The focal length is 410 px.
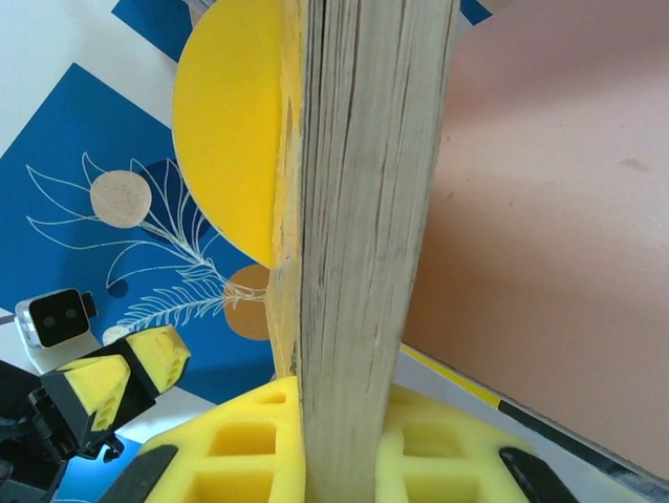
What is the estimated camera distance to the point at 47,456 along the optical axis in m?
0.372

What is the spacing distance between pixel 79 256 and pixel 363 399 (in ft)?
2.601

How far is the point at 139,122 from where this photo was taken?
2.406ft

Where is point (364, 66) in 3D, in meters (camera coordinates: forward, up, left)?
(0.053, 0.024, -0.004)

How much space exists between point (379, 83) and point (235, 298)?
0.814m

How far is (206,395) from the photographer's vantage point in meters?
0.828

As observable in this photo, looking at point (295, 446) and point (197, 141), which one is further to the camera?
point (197, 141)

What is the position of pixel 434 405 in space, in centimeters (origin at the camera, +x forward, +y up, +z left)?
(7.7, -2.9, -1.9)

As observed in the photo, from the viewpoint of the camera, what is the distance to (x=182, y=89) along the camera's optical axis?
0.236 metres

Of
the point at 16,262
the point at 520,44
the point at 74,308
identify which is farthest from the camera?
the point at 16,262

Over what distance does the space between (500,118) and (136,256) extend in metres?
0.725

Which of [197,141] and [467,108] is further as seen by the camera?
[197,141]

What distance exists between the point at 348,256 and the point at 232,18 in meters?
0.237

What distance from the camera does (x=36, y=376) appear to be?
0.375m

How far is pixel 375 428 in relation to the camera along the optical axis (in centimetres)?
6.9

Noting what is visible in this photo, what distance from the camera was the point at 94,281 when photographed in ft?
2.396

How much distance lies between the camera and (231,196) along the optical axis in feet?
0.826

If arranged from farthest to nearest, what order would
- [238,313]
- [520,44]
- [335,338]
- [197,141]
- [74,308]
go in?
[238,313]
[74,308]
[197,141]
[520,44]
[335,338]

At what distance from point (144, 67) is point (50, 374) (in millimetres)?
614

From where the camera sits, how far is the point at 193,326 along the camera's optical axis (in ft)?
2.640

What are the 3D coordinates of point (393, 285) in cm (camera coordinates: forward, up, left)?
(6.2, -0.5, -0.9)

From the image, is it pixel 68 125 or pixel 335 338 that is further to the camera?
pixel 68 125
